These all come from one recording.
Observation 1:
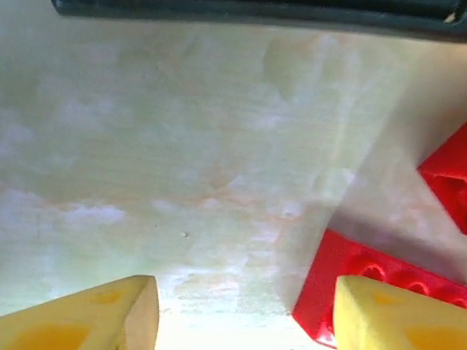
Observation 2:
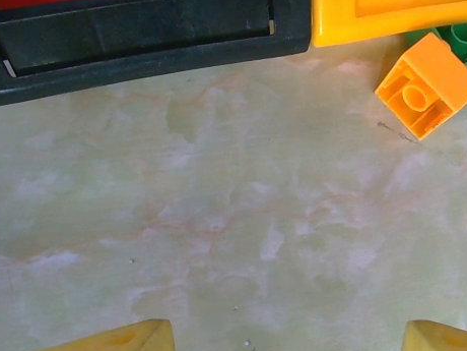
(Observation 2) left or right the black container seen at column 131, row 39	left
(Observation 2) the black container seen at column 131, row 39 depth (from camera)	13.6 cm
